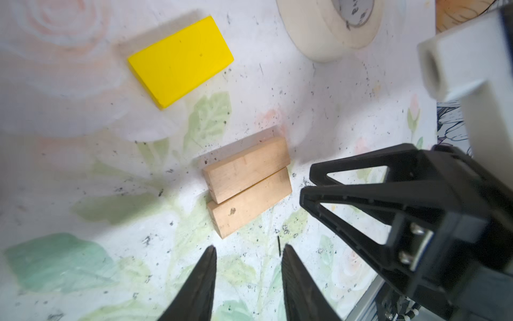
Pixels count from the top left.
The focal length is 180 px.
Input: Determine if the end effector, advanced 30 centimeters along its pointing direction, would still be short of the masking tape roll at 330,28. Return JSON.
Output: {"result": false}
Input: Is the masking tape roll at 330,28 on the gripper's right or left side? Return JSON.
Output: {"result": "right"}
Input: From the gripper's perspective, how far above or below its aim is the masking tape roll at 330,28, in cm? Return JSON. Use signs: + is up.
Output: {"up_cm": 10.8}
